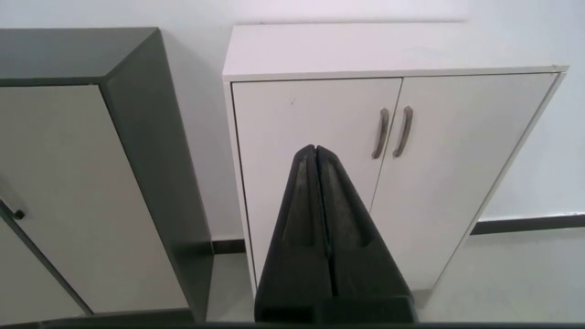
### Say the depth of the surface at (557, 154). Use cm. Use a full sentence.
From the viewpoint of this photo, the surface at (557, 154) is 93.1 cm away.

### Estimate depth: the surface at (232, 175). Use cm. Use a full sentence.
The z-distance from the camera to the surface at (232, 175) is 85.2 cm.

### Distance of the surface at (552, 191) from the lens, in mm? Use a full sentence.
In camera coordinates, the surface at (552, 191) has a depth of 1040 mm.

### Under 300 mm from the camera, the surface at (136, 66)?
no

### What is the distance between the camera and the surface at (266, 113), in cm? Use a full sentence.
Along the camera's viewing axis, the surface at (266, 113) is 43.1 cm out.

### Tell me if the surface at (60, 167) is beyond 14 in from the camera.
yes

